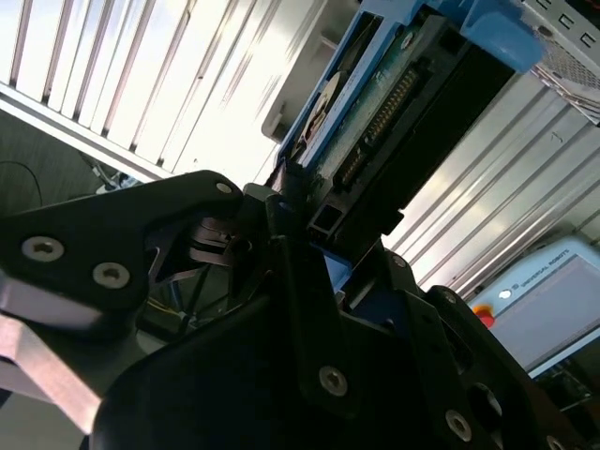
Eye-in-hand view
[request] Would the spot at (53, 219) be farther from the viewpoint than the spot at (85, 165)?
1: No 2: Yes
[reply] 1
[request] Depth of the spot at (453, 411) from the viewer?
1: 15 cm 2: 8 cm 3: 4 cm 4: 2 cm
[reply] 2
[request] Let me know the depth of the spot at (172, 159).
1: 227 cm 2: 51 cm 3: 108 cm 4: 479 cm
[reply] 2
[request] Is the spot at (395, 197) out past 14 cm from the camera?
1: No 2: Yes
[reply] 1
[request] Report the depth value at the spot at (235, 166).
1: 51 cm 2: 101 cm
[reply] 1
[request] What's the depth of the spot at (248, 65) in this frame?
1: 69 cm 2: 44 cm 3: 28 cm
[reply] 2
